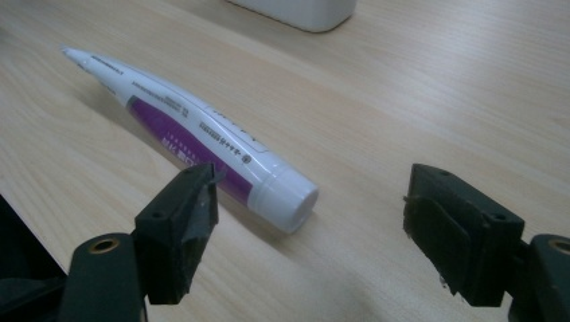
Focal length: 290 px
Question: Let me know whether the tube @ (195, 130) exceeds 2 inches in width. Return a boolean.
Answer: false

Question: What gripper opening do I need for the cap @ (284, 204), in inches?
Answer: 1.0 inches

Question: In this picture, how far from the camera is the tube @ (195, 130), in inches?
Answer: 6.2 inches

